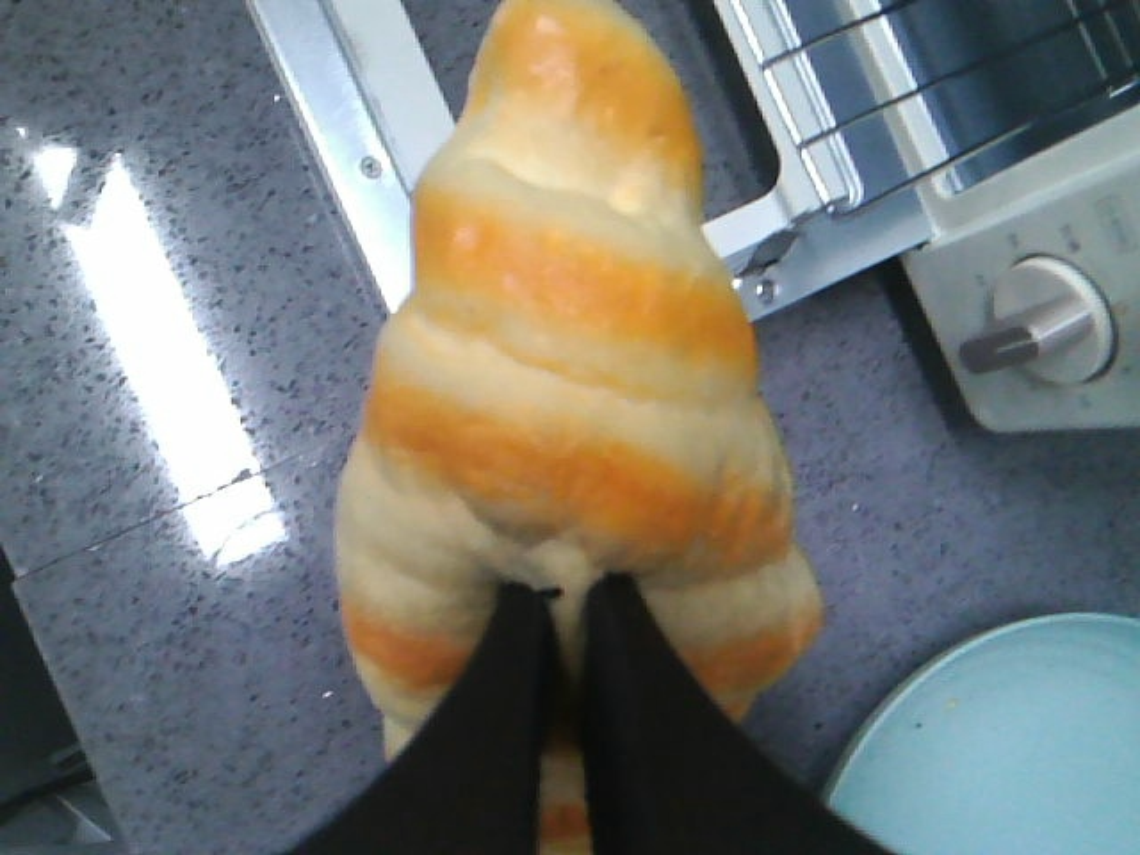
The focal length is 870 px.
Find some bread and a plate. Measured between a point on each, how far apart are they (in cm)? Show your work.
Bread: at (567, 428), depth: about 10.8 cm
Plate: at (1003, 752), depth: about 31.4 cm
Gap in the image plane: about 19.5 cm
Depth gap = 31.4 - 10.8 = 20.6 cm
Total distance = sqrt(gap in the image plane^2 + depth gap^2) = sqrt(19.5^2 + 20.6^2) = 28.4 cm
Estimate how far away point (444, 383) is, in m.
0.110
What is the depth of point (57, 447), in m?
0.258
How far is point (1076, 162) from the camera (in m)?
0.218
